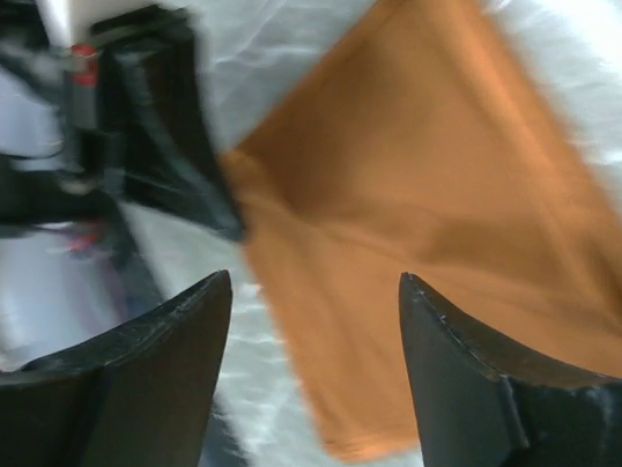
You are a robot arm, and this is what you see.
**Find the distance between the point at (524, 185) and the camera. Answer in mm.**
In this image, the depth of the point at (524, 185) is roughly 223mm.

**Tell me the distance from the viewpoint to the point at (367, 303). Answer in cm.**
The estimated depth of the point at (367, 303) from the camera is 30cm.

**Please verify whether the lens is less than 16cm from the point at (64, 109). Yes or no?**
no

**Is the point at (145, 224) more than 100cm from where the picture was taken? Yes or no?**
no

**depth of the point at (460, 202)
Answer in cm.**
In camera coordinates, the point at (460, 202) has a depth of 25cm.

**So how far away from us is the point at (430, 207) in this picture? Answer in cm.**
The point at (430, 207) appears at a camera distance of 26cm.

